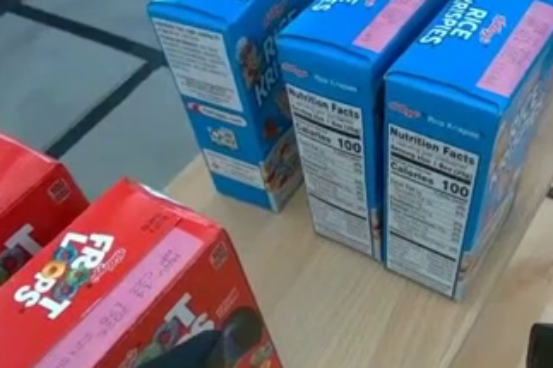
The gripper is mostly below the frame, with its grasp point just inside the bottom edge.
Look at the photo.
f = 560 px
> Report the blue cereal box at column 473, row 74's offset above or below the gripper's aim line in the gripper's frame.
up by 5.0 cm
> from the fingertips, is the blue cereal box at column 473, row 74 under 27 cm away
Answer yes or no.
yes
